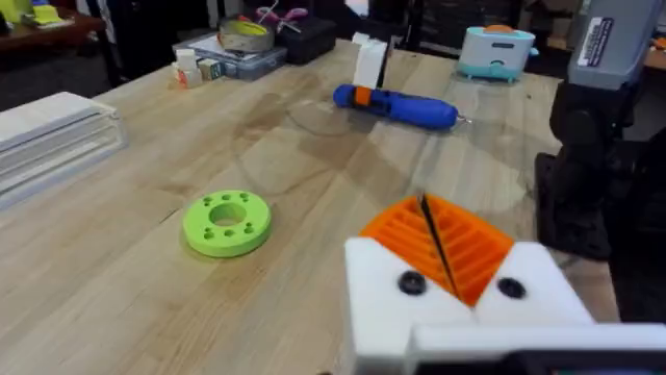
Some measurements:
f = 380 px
Input: For a two-finger grasp, how wide is the round green disc (mm)? Roughly is fine. Return JSON.
Output: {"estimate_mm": 85}
Input: What depth does the camera see the round green disc at (mm)? Roughly is fine. Return JSON.
Output: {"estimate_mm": 409}
